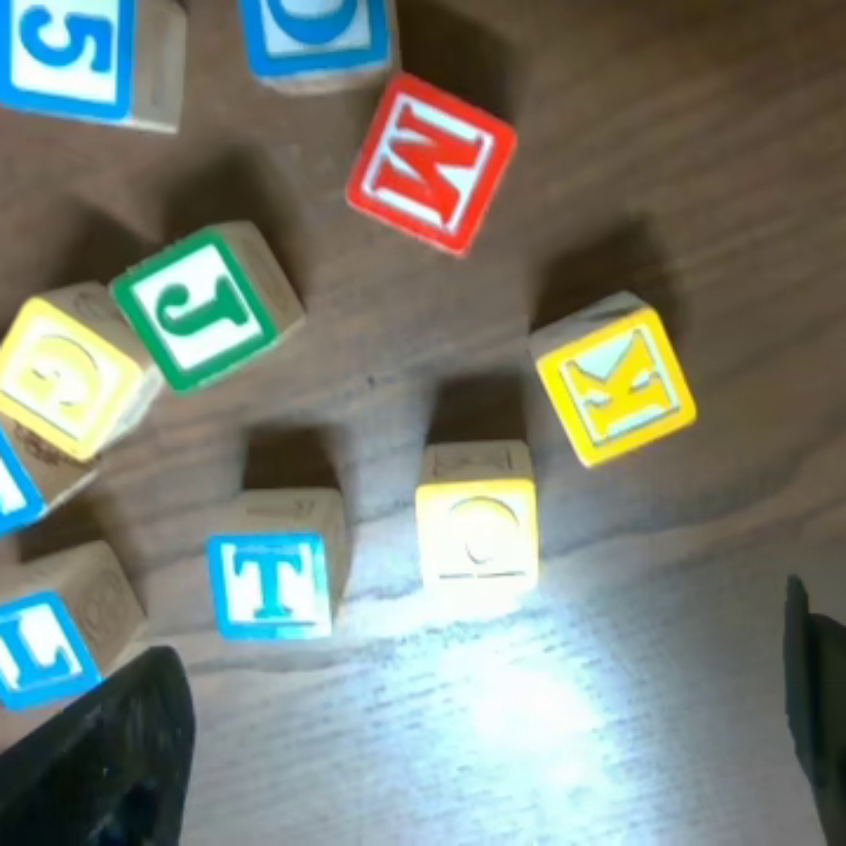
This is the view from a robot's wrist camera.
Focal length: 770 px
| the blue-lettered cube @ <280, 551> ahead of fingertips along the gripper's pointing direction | 8.9 centimetres. |
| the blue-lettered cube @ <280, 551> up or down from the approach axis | Down. |
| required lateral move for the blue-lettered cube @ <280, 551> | Left. |
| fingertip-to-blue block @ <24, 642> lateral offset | Left: 11.9 centimetres. |
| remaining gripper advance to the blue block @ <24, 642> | 8.5 centimetres. |
